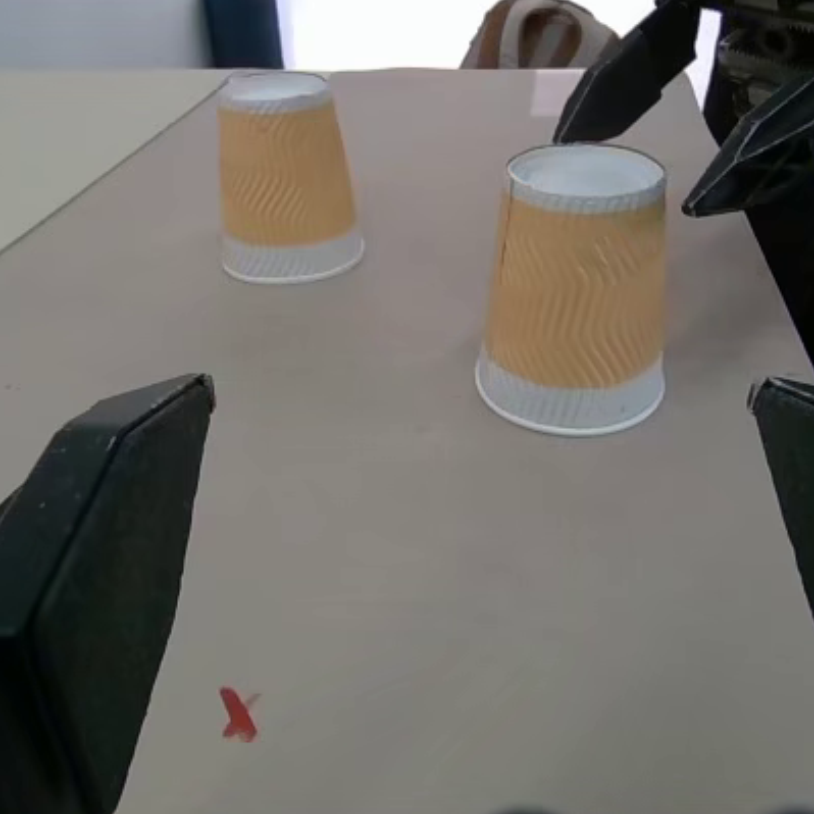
gripper aperture needed for the cup at (x=568, y=366)?
Answer:
Around 5.8 cm.
I'm curious how long the cup at (x=568, y=366) is.
Answer:
Around 10.0 cm.
